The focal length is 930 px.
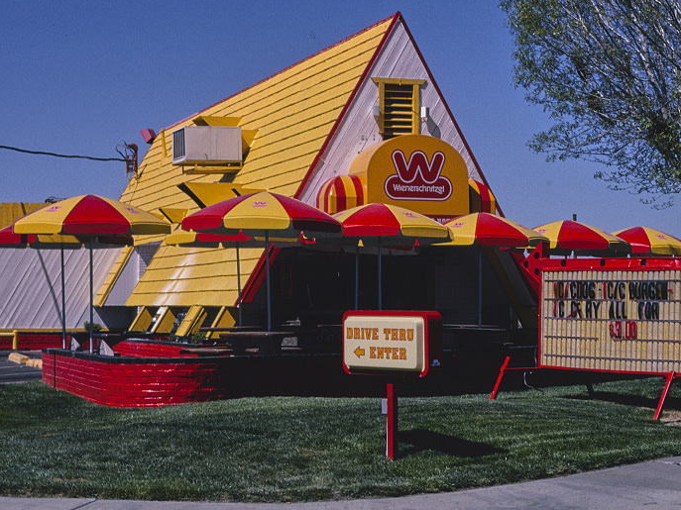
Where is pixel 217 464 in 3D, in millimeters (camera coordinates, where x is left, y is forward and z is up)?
(1288, 9868, -2207)

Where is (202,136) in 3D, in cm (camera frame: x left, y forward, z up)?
(388, 2643, 336)

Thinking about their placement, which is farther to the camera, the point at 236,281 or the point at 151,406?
the point at 236,281

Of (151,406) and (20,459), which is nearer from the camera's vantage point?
(20,459)

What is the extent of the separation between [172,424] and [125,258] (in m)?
19.6

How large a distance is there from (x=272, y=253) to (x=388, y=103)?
4818mm

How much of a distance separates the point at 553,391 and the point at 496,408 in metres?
4.29

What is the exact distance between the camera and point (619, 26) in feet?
55.6

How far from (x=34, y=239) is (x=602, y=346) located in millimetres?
12417

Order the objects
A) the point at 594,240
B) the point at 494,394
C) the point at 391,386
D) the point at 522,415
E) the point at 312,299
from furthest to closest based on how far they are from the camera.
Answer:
1. the point at 312,299
2. the point at 594,240
3. the point at 494,394
4. the point at 522,415
5. the point at 391,386

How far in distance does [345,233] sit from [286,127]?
8294 millimetres

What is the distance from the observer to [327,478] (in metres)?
9.28

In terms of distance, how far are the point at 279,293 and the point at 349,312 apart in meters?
13.8

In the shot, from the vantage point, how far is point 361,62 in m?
23.2

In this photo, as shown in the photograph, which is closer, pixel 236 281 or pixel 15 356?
pixel 236 281

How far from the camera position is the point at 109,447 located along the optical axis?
10.9 m

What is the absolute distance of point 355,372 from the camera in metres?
10.3

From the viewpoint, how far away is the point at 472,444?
1081cm

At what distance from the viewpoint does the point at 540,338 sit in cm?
1442

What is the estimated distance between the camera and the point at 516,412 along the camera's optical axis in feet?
42.3

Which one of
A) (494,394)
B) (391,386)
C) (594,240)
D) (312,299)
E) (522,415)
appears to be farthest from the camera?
(312,299)

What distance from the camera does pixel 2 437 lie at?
41.6 ft

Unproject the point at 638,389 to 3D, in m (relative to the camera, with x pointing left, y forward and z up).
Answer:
(-5.53, 17.05, -2.50)
